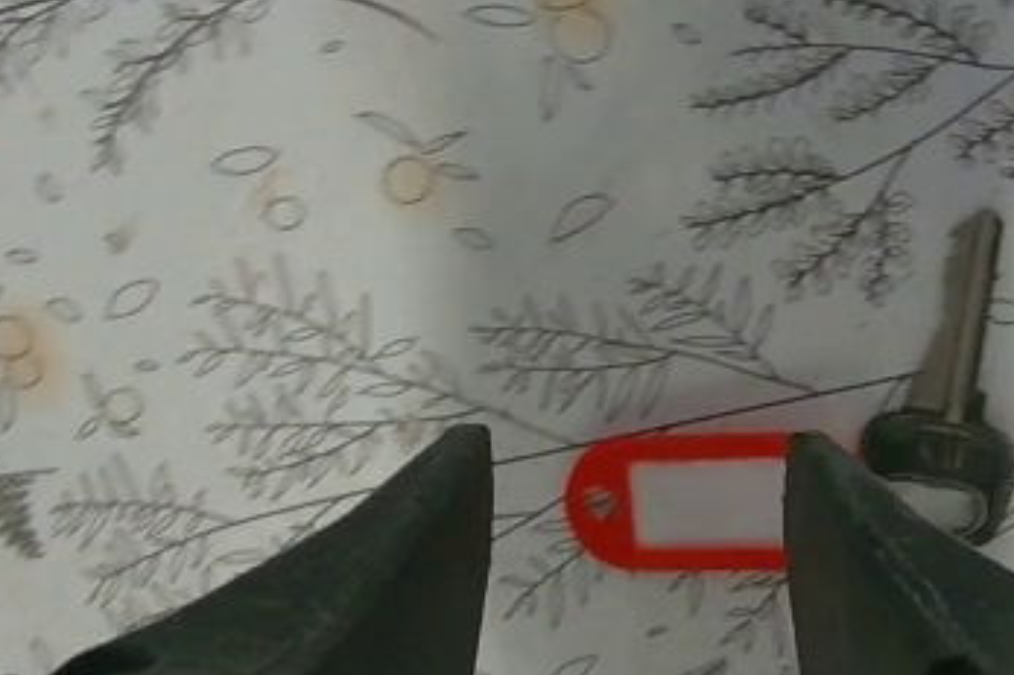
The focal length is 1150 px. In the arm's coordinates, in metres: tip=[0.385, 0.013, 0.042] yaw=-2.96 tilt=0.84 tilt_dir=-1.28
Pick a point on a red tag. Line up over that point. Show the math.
Red tag: at (653, 501)
Going straight down, the gripper lands at: (667, 422)
Error right in the image ≈ -0.002 m
Error up in the image ≈ -0.013 m
Image right, in the arm's axes = (cos(yaw), sin(yaw)) = (cos(-2.96), sin(-2.96)) = (-0.984, -0.181)
Image up, in the arm's axes = (-sin(yaw), cos(yaw)) = (0.181, -0.984)
Move = error right × image right + error up × image up = -0.002 × (-0.984, -0.181) + (-0.013) × (0.181, -0.984) = (0.000, 0.013) m
Target = tip + move = (0.385, 0.013) + (0.000, 0.013) = (0.385, 0.026) m
Distance to move = √(0.000² + 0.013²) = 0.013 m
Lined up before moving (within 0.02 m)? 0.013 < 0.02, so yes
